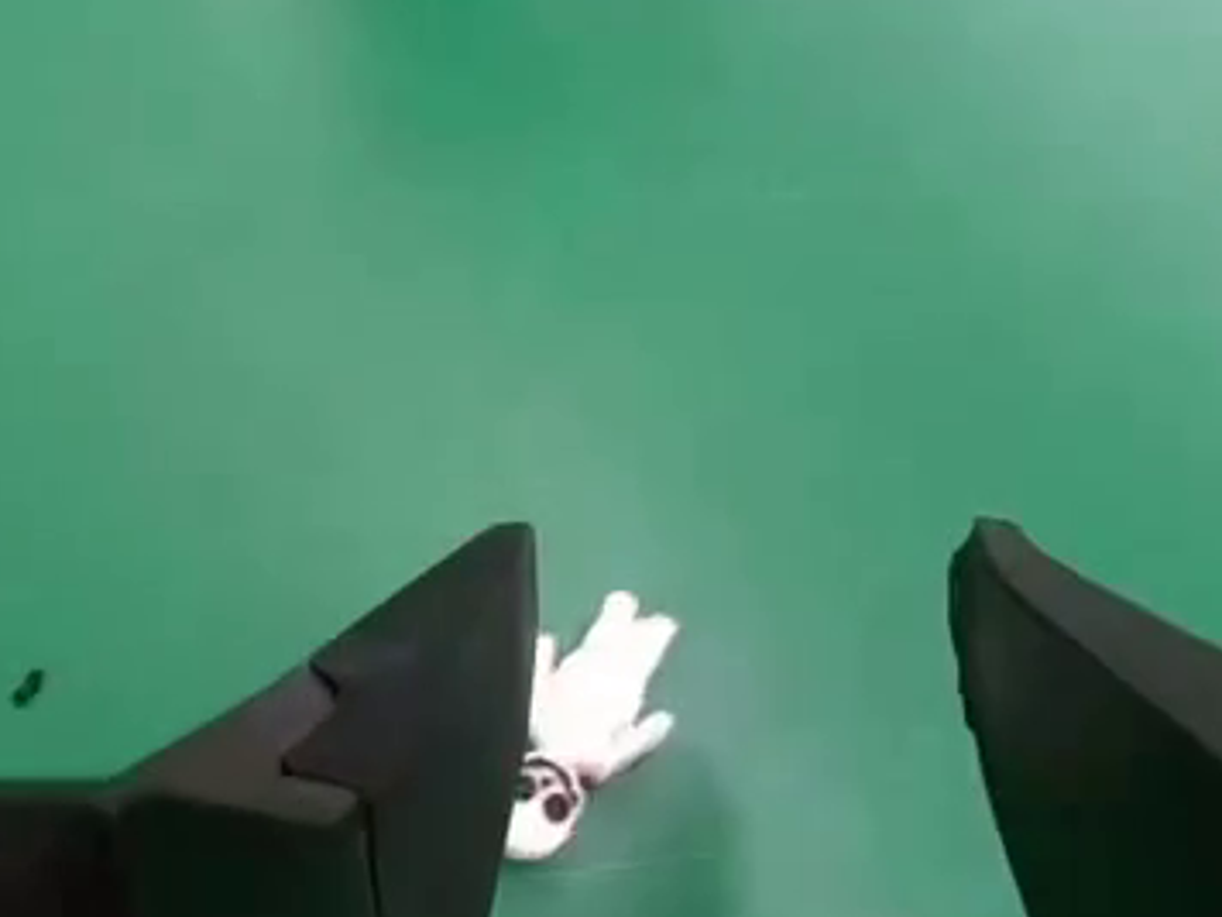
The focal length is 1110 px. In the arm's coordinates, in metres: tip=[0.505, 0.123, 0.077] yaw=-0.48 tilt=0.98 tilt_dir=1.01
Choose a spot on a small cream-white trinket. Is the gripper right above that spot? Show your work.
Small cream-white trinket: pixel (581, 722)
Going straight down, the gripper lands at: (688, 717)
Gap right in the picture ≈ -0.014 m
Gap up in the picture ≈ -0.003 m
Picture right, in the arm's axes = (cos(yaw), sin(yaw)) = (cos(-0.48), sin(-0.48)) = (0.887, -0.462)
Picture up, in the arm's axes = (-sin(yaw), cos(yaw)) = (0.462, 0.887)
Move = gap right × picture right + gap up × picture up = -0.014 × (0.887, -0.462) + (-0.003) × (0.462, 0.887) = (-0.014, 0.004) m
Target = tip + move = (0.505, 0.123) + (-0.014, 0.004) = (0.491, 0.127) m
Length of the move = √((-0.014)² + 0.004²) = 0.015 m
Lined up (within 0.02 m)? 0.015 < 0.02, so yes
